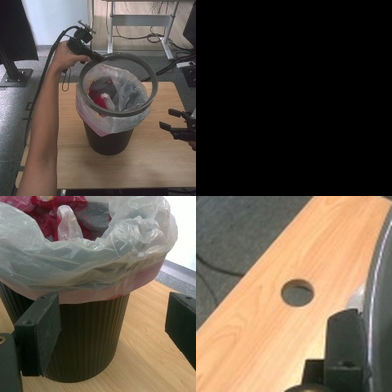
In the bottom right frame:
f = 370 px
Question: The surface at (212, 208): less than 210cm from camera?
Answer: Yep.

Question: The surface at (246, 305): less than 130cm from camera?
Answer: Yep.

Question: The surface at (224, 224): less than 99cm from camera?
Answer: Nope.

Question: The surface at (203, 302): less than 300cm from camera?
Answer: Yep.

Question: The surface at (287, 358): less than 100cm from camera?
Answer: Yep.

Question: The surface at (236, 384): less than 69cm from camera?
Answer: Yep.

